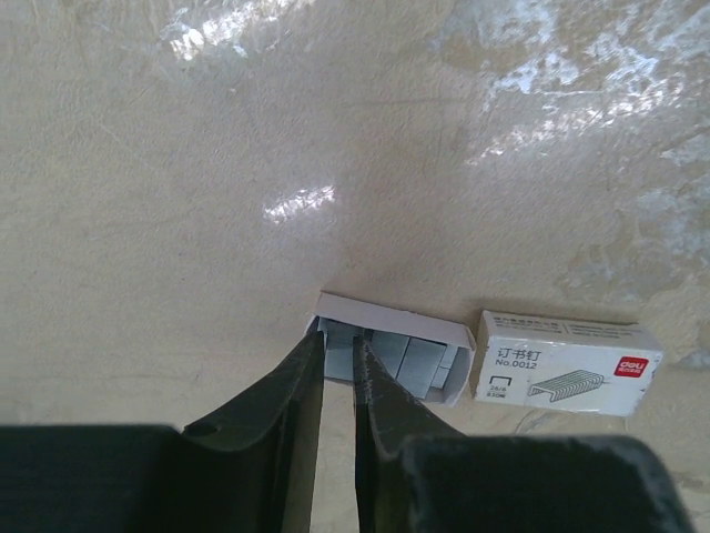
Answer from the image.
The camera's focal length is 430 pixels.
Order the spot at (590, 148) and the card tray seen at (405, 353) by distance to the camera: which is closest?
the spot at (590, 148)

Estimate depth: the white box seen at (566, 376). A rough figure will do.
0.14 m

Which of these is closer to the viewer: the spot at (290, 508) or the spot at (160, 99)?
the spot at (290, 508)

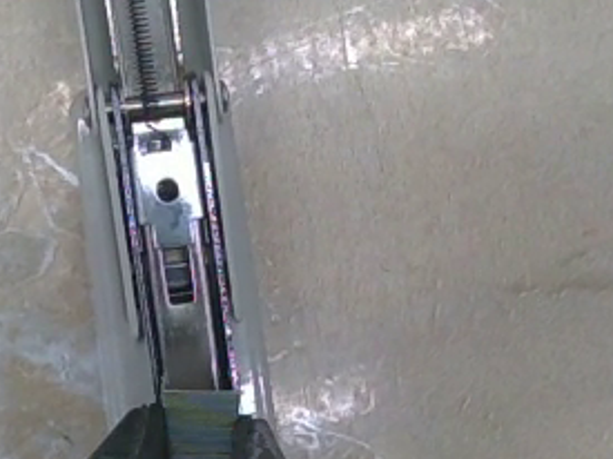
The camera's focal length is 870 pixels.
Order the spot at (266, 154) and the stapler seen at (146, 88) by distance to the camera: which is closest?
the stapler seen at (146, 88)

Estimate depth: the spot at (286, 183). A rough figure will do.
0.19 m

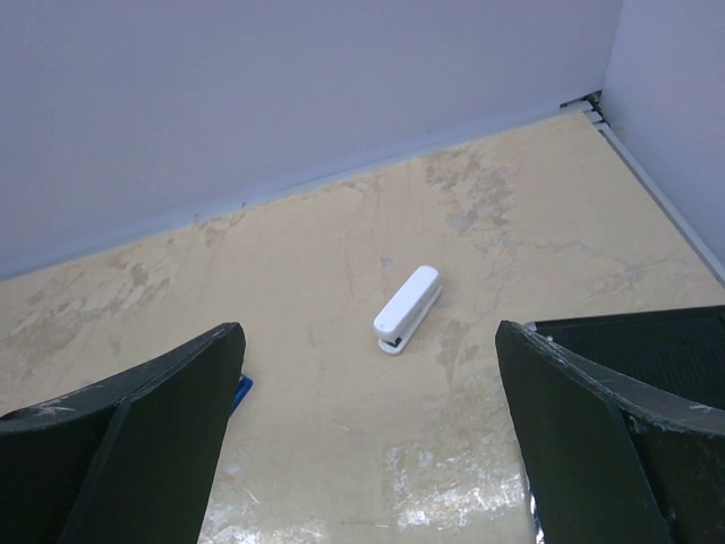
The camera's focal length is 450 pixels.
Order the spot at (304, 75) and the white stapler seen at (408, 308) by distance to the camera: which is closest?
the white stapler seen at (408, 308)

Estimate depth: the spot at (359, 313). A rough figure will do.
0.54 m

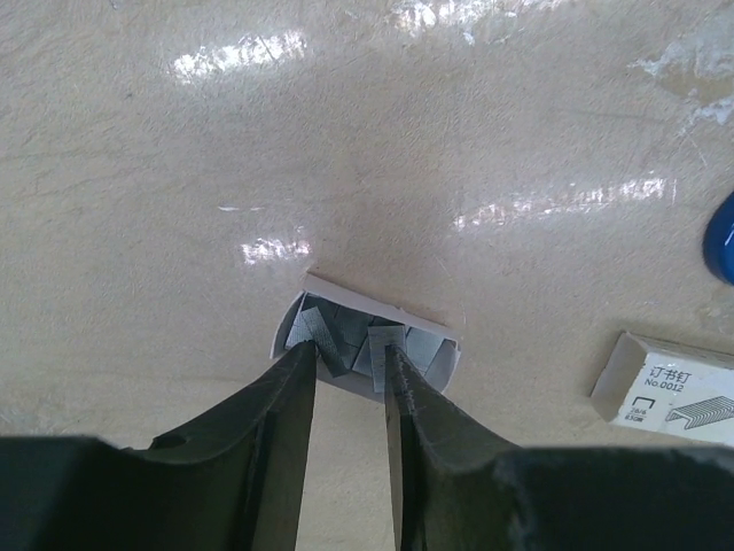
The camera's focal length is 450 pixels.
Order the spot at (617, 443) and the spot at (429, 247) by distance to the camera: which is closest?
the spot at (429, 247)

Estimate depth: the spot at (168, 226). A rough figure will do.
0.15 m

